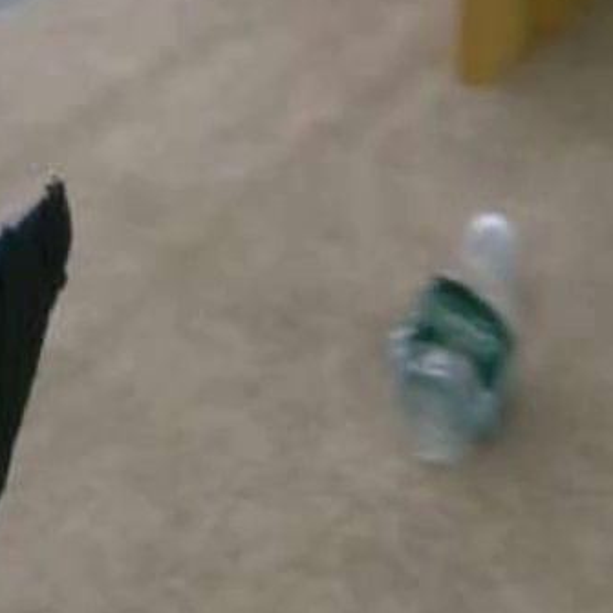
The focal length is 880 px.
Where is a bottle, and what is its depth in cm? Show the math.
Position in the image: (456, 339)
Edge pixels: (392, 333), (515, 340)
Apparent size = √((515 - 392)² + (340 - 333)²) = 123 px
True size ≈ 7.4 cm
Depth = focal length × true size / apparent size = 880 × 7.4 / 123 = 52.9 cm
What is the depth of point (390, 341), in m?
0.593
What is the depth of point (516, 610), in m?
0.439
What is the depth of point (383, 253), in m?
0.666
